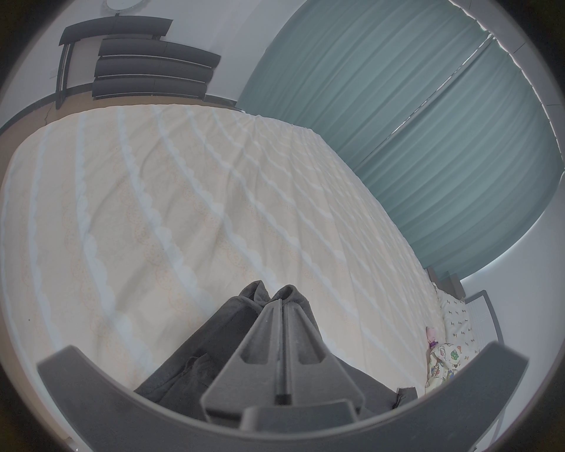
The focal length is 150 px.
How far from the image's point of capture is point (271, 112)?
1.54m

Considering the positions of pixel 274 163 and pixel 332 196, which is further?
pixel 332 196

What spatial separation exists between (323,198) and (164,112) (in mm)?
432

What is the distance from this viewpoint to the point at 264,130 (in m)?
0.47

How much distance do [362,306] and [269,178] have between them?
32.5cm

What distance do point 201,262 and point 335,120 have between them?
1.60m

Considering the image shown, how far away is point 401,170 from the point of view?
1.06 meters

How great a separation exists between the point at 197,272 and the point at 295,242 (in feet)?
0.50

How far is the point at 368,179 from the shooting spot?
1.26 metres

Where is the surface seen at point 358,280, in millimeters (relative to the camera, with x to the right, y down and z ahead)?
(165, 117, 295)

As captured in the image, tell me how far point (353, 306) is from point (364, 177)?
135.3 centimetres

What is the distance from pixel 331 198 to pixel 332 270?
25.6 cm

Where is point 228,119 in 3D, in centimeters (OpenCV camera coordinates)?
(-15.0, -30.0, 36.5)

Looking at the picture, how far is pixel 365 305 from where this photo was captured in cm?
26.2

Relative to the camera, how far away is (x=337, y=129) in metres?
1.24

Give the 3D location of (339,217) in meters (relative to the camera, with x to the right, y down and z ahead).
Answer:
(0.159, -0.022, 0.403)

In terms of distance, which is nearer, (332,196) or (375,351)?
(375,351)

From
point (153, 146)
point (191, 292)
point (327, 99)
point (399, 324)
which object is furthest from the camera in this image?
point (327, 99)

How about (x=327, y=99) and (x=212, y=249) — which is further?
(x=327, y=99)

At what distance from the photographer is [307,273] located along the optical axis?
0.22m

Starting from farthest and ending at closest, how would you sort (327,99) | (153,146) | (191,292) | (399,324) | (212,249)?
(327,99)
(399,324)
(153,146)
(212,249)
(191,292)

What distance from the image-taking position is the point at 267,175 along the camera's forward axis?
1.053 ft

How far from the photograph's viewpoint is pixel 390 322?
28.3cm
